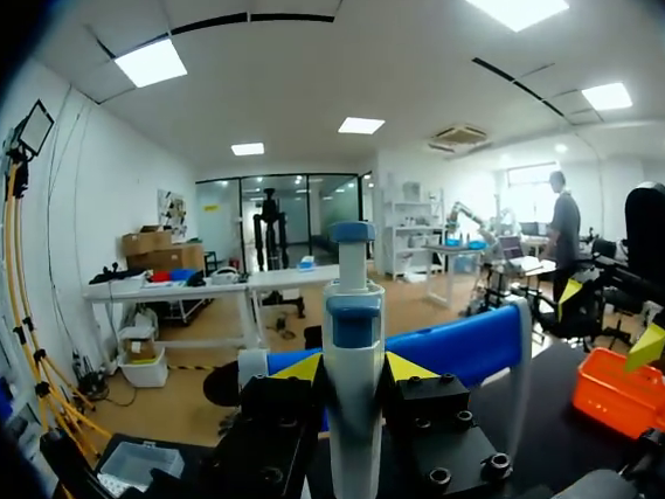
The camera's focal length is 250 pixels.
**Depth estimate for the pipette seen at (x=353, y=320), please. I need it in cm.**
Approximately 8.6 centimetres.

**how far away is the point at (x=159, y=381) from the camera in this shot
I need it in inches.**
About 53.9 inches.

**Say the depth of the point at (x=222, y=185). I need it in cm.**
544.2 centimetres or so.

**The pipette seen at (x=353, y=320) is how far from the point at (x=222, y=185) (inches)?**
It's about 243.7 inches.

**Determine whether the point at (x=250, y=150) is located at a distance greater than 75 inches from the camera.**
Yes.

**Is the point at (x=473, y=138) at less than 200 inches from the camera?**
Yes.

